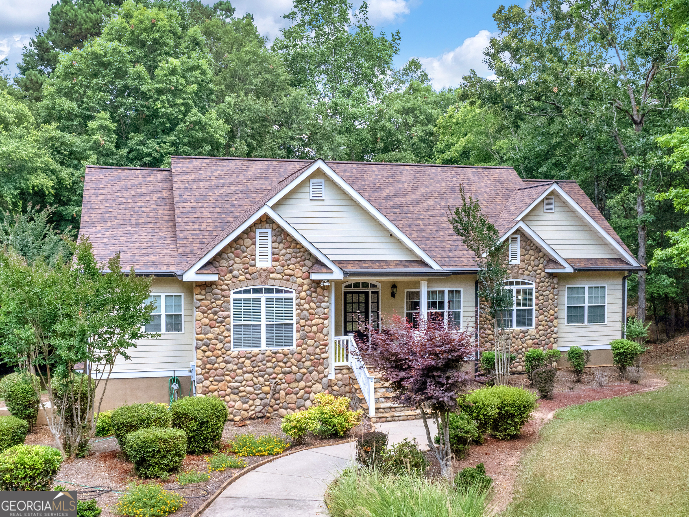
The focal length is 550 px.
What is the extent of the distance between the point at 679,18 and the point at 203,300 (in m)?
14.3

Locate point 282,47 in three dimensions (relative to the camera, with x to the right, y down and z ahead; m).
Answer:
(-4.22, -14.43, 37.44)

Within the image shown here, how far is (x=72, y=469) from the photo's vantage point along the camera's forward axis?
9359 millimetres

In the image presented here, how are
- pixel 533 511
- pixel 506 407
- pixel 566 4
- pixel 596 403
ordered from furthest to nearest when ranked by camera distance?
1. pixel 566 4
2. pixel 596 403
3. pixel 506 407
4. pixel 533 511

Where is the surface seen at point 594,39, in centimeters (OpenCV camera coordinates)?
(1046, -918, 2295)

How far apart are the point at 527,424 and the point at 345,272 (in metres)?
5.58

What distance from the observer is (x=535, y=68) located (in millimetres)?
24484

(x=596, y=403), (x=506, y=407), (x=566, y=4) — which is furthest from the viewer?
(x=566, y=4)

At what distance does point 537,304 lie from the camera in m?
17.2

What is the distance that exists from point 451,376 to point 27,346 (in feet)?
25.1

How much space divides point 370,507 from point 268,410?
6.90m

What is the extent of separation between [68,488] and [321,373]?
21.9 ft

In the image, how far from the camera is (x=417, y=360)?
8555 millimetres

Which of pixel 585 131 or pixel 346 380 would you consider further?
pixel 585 131

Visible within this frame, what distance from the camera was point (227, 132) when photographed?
2856 centimetres

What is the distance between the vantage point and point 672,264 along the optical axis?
2066cm

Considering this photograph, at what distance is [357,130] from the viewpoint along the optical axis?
33.0 m

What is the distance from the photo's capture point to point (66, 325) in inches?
384

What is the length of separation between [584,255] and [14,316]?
16465mm

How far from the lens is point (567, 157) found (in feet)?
81.1

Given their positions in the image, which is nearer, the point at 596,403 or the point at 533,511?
the point at 533,511

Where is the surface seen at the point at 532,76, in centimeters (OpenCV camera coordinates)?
(876, -849, 2555)

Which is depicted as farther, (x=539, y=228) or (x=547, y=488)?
(x=539, y=228)
